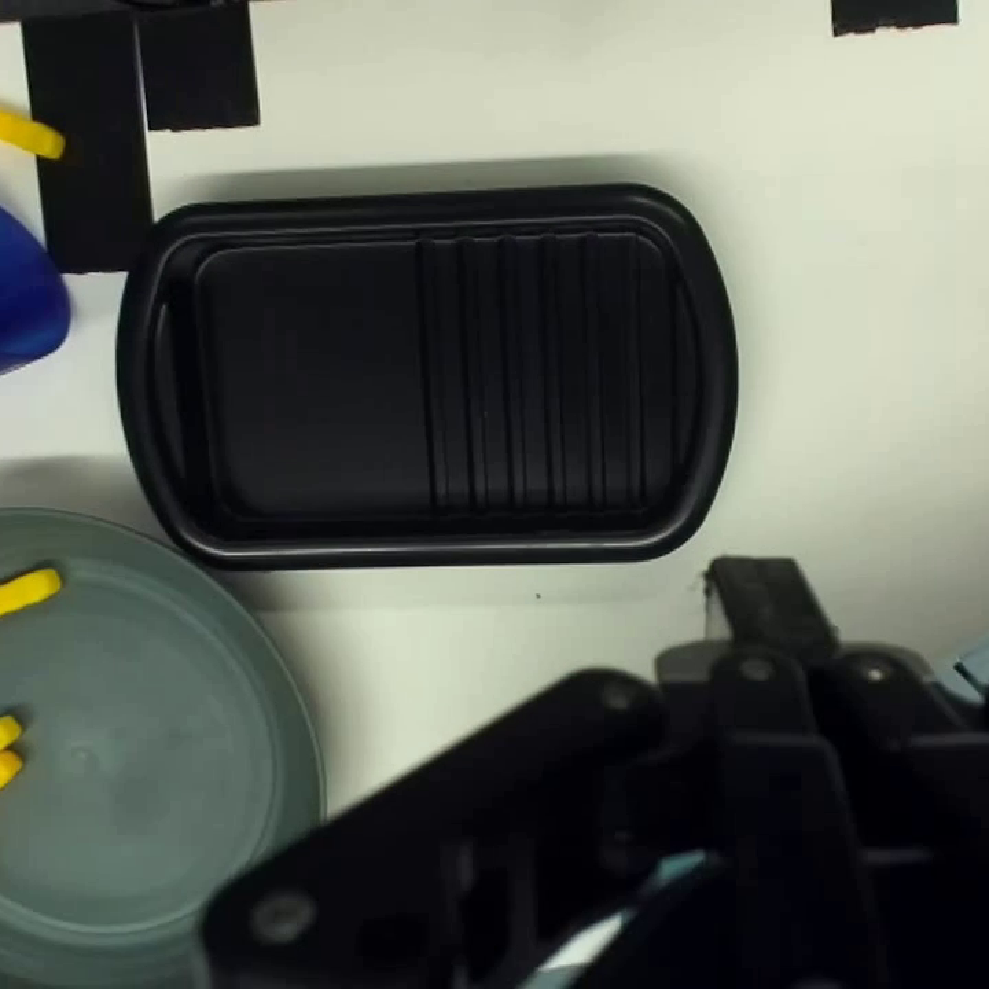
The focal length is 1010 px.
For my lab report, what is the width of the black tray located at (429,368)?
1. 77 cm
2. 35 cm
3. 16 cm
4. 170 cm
3
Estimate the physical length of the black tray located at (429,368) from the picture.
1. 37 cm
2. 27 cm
2
